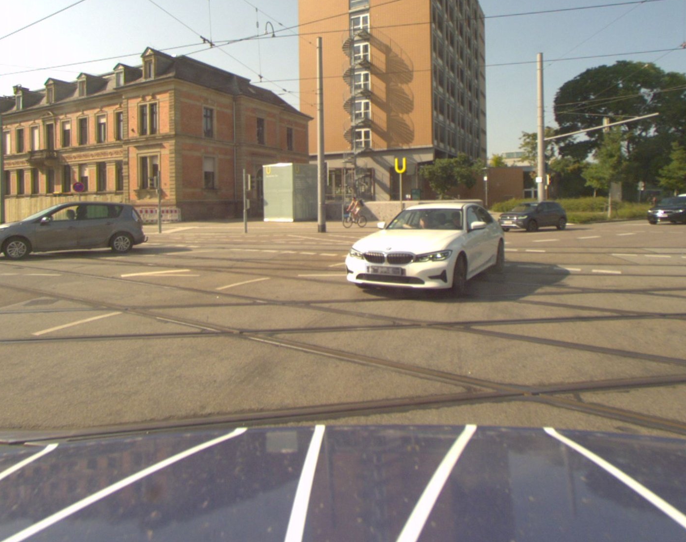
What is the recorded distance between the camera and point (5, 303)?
7417mm

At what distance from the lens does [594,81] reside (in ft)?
196

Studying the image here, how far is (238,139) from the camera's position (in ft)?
124

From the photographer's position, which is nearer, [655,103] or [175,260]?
[175,260]

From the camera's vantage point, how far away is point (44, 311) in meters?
6.89

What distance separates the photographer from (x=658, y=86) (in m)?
60.3

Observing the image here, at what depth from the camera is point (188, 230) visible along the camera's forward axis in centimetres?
2567

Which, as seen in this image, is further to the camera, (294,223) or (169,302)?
(294,223)

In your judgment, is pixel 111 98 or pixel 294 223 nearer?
pixel 294 223

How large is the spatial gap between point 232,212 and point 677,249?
31914mm

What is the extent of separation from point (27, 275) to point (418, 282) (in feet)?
29.3

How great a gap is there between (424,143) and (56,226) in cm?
4517

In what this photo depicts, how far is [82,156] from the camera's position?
125 feet

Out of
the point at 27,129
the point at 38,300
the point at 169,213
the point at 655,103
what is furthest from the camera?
the point at 655,103

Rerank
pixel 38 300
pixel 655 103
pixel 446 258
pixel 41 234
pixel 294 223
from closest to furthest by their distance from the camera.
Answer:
pixel 446 258, pixel 38 300, pixel 41 234, pixel 294 223, pixel 655 103

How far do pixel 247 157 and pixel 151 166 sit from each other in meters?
8.26

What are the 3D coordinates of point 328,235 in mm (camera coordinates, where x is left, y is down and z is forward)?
(803, -1829, 22485)

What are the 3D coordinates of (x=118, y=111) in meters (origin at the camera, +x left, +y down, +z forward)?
(19.24, -13.45, 35.43)

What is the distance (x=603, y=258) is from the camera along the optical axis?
36.7 feet

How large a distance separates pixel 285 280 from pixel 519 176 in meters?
49.4

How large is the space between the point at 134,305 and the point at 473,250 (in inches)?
222

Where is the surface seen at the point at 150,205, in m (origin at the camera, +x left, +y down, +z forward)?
(15.24, -5.09, 33.89)

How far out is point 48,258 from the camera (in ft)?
43.6
